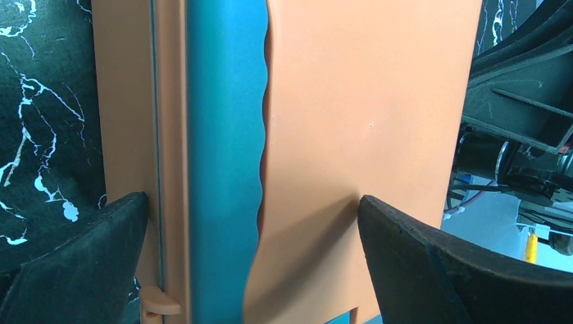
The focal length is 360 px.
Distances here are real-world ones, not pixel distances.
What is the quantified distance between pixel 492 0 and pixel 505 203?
383 millimetres

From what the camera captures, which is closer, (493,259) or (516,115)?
(493,259)

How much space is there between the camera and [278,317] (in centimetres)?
13.6

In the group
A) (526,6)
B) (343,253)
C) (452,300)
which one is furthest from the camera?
(526,6)

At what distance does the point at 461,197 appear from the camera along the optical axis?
56.6cm

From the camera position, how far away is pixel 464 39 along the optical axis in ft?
0.579

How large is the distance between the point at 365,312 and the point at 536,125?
16.3 cm

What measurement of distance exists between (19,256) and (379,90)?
0.128m

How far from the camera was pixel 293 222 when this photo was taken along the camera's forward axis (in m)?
0.129

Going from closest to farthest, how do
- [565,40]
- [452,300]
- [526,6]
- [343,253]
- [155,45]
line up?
1. [452,300]
2. [155,45]
3. [343,253]
4. [565,40]
5. [526,6]

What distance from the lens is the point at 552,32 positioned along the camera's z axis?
0.762 ft

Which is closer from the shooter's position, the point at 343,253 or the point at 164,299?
the point at 164,299

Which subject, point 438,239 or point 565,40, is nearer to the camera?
point 438,239

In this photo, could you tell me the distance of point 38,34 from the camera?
0.188 m

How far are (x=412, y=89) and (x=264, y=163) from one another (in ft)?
0.269

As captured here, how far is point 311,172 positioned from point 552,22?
0.695 feet

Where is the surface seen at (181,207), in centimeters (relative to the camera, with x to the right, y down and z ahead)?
(-3.3, 1.4, 10.8)

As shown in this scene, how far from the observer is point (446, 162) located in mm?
193

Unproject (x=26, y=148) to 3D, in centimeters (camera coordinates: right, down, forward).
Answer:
(-15.5, -0.8, 19.7)

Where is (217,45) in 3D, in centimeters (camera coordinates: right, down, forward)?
(-1.9, -3.2, 9.5)

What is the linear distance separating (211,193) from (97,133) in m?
0.156

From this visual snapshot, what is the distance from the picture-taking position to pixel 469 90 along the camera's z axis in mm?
225

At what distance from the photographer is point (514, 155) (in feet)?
1.495
